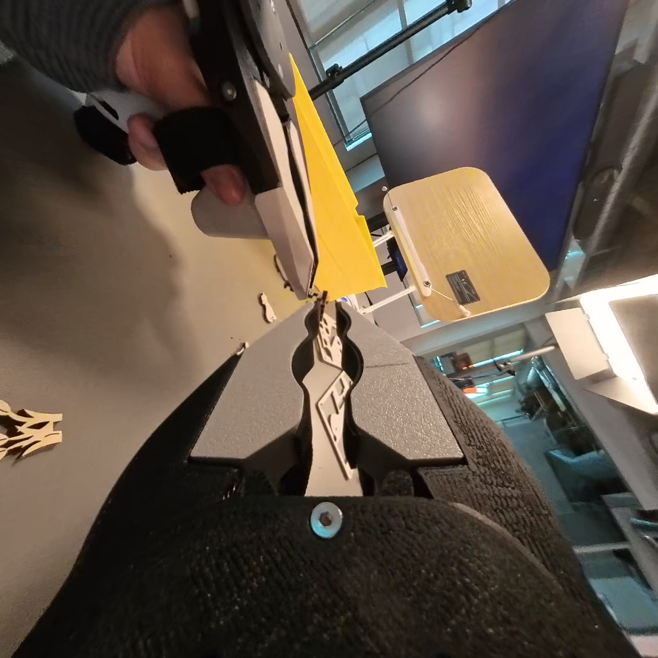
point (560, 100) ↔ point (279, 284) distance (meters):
1.7
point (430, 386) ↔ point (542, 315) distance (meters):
5.9
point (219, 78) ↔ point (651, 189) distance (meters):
4.0
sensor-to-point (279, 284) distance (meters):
0.3
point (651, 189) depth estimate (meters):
2.5
